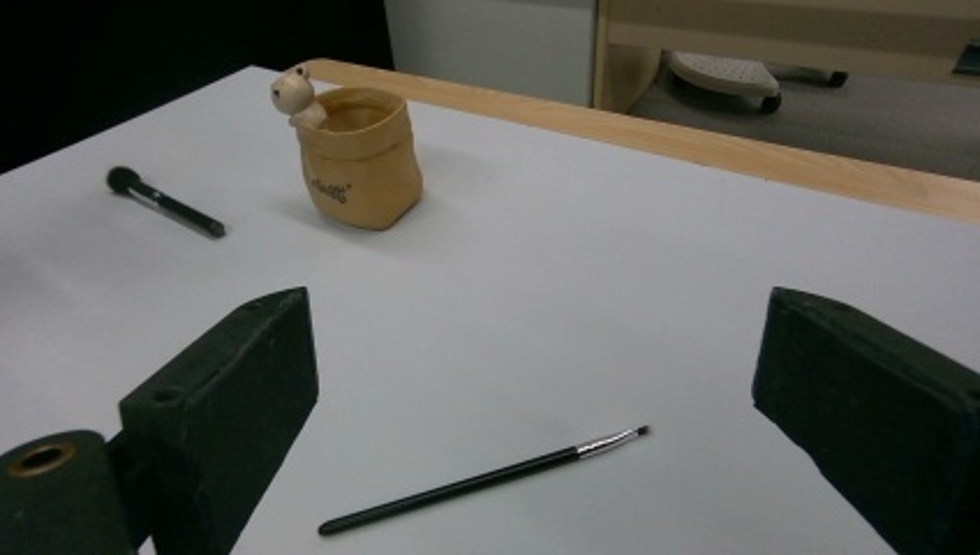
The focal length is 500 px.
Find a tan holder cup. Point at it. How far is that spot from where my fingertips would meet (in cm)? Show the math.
Where the fingertips would meet: pixel (528, 305), depth ≈ 11.2 cm
Tan holder cup: pixel (361, 174), depth ≈ 32.8 cm
Ahead = object depth - fingertip depth = 32.8 - 11.2 = 21.6 cm
Right of the fingertips ≈ -9.2 cm
Down from the fingertips ≈ -7.3 cm
Total distance = √(ahead² + right² + down²) = √(21.6² + (-9.2)² + (-7.3)²) = 24.6 cm
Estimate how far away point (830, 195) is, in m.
0.351
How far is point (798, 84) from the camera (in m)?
1.862
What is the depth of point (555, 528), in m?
0.201
